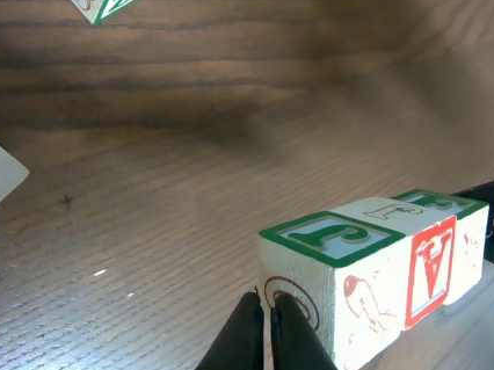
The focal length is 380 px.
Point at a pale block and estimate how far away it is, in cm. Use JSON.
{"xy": [357, 259], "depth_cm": 8.9}
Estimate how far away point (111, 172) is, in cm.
17.7
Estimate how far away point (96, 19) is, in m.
0.17
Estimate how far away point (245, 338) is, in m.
0.07
